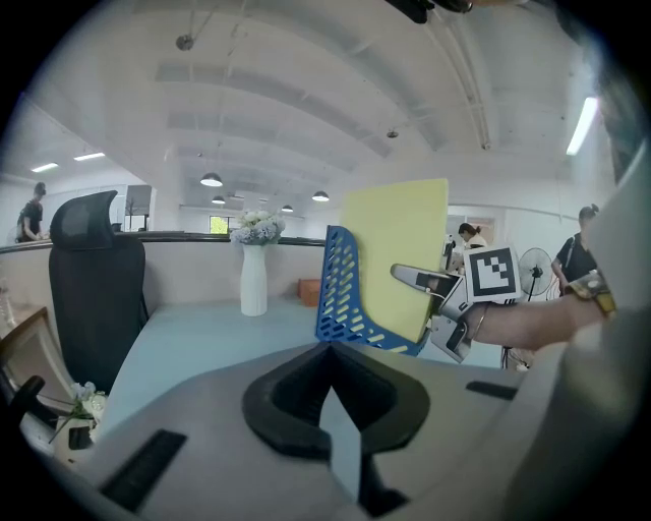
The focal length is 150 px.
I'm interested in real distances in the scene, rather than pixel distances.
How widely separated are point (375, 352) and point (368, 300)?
0.212 meters

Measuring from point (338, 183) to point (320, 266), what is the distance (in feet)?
16.425

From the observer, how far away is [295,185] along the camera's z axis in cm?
527.5

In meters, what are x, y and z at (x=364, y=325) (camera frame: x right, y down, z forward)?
(0.073, 0.125, 0.293)

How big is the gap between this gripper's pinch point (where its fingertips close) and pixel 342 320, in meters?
0.240

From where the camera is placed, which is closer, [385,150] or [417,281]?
[417,281]

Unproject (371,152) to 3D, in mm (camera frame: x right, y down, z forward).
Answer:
(1166, -3000, 3535)

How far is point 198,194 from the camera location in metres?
4.404

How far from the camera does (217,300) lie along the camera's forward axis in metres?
0.519

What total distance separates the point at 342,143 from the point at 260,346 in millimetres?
4445

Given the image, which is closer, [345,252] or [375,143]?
[345,252]

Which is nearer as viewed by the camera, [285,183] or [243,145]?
[243,145]

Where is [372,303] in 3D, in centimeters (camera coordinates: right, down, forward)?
(8.6, 7.9, 28.7)

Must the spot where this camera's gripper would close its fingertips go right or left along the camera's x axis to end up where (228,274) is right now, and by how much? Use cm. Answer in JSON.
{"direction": "left", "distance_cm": 39.5}

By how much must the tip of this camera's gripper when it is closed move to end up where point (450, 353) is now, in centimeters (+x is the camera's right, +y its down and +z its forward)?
(16.2, 7.4, 5.3)

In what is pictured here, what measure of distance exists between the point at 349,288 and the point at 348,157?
183.63 inches

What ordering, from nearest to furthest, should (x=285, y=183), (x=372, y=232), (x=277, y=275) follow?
(x=372, y=232) → (x=277, y=275) → (x=285, y=183)

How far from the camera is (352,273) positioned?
0.317 meters

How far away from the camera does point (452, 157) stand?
243.9 cm

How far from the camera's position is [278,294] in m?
0.671

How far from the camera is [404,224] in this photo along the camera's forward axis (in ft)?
0.818

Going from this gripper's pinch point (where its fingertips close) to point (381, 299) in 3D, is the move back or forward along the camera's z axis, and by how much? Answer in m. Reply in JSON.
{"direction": "forward", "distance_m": 0.163}

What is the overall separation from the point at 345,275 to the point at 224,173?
5877mm

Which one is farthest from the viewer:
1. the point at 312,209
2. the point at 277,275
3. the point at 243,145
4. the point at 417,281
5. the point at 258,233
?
the point at 312,209

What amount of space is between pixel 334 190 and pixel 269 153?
8.011 feet

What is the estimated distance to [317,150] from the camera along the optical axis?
3.585 m

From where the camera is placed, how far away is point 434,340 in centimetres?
18.8
